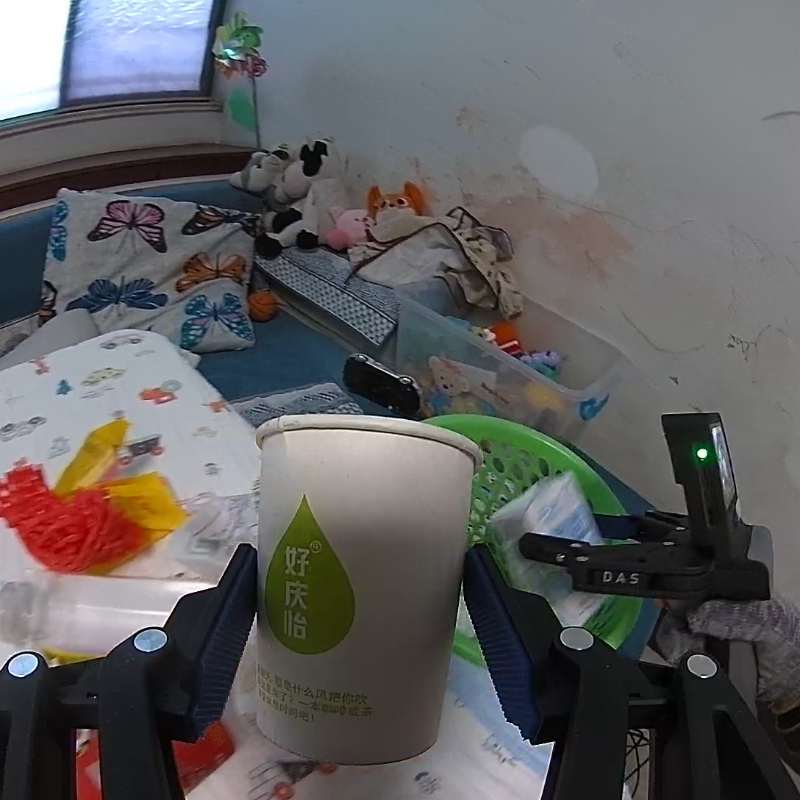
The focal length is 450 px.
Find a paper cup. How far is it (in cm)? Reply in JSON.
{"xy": [362, 501], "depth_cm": 9.5}
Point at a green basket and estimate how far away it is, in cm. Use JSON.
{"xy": [517, 454], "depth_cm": 46.7}
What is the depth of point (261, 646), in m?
0.10
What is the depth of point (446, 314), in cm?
96.6
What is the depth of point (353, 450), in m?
0.10
